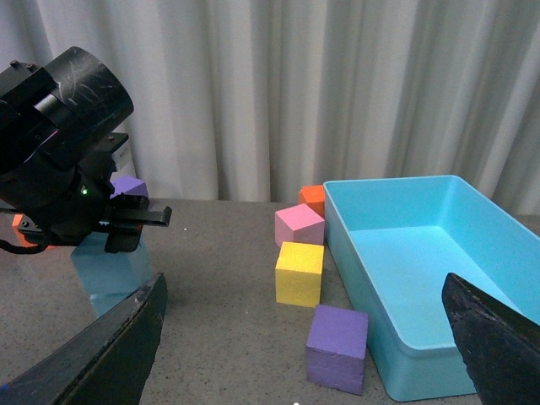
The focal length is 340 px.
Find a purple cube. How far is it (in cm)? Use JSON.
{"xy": [337, 348], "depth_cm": 32.7}
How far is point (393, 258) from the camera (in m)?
0.54
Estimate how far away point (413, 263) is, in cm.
52.6
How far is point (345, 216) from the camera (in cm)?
58.8
